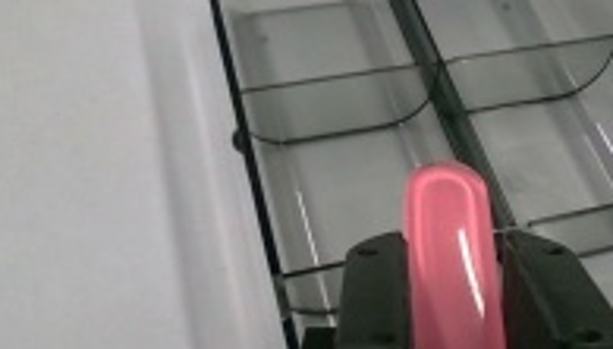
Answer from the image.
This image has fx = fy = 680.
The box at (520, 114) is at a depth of 21.8 centimeters.
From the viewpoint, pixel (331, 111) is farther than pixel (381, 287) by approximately 11.9 centimeters.
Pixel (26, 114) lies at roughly 22.3 centimeters from the camera.
